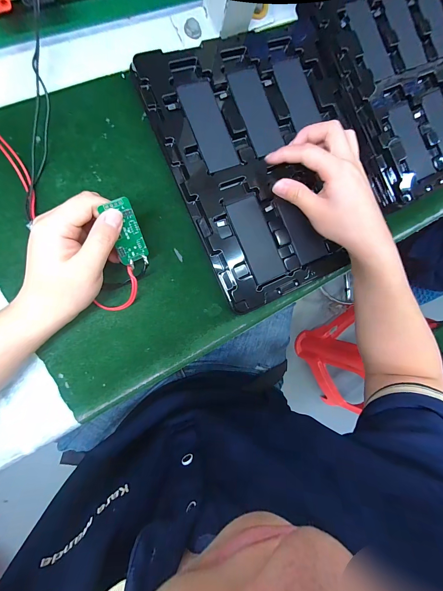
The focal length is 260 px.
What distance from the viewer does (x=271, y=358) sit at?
1.722 feet

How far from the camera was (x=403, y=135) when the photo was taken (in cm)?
31.3

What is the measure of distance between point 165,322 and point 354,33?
1.301ft

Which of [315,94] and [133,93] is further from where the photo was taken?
[315,94]

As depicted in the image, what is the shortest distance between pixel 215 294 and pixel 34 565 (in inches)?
10.10

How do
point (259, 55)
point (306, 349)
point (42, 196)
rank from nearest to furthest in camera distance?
point (42, 196) → point (259, 55) → point (306, 349)

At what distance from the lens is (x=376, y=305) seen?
0.286 metres

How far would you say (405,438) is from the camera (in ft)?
0.771

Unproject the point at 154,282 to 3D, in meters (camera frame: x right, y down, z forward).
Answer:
(-0.070, -0.014, 0.269)

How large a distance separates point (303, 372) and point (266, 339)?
2.249 ft

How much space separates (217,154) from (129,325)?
0.663 feet

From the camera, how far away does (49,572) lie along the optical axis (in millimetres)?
189

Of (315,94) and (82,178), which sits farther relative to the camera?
(315,94)

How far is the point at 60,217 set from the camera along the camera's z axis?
18.7cm

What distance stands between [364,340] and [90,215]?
0.332 meters

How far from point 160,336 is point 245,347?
27.8cm

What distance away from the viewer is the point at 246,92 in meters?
0.284

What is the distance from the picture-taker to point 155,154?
0.894 feet

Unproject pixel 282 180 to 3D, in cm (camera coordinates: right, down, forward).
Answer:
(5.9, -11.0, 24.8)

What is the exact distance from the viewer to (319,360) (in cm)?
100.1

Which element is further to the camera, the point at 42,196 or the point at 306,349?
the point at 306,349

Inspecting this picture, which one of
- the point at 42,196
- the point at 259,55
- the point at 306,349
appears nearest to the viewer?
the point at 42,196

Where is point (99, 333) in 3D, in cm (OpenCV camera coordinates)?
(-12.1, 3.7, 25.7)
